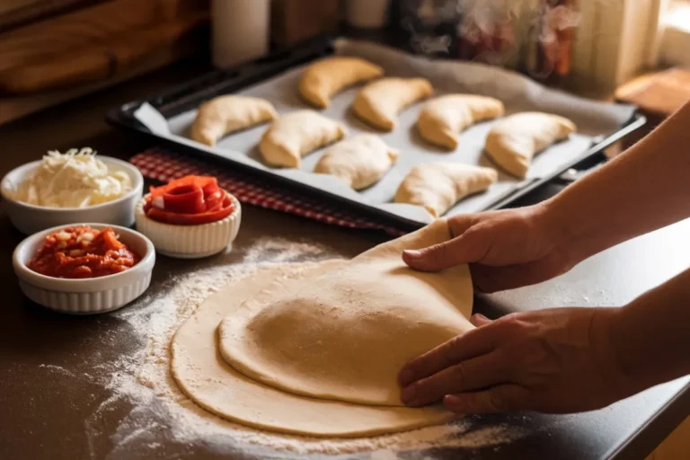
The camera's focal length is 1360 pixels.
**Question:** Need to know how long the white ceramic bowl located at (88, 287) is before moving on. Measure in mm. A rough figure will do. Answer in JSON.
**Answer:** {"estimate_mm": 90}

**Question:** What distance is the white cheese in bowl located at (72, 181) from the camera at? Measure in mm. A rough figure will do. Answer in JSON.
**Answer:** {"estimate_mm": 1026}

**Question:** In the real world, how long is the white cheese in bowl located at (72, 181)? Measure in mm. A rough figure will do. Answer in JSON.
**Answer:** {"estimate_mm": 89}

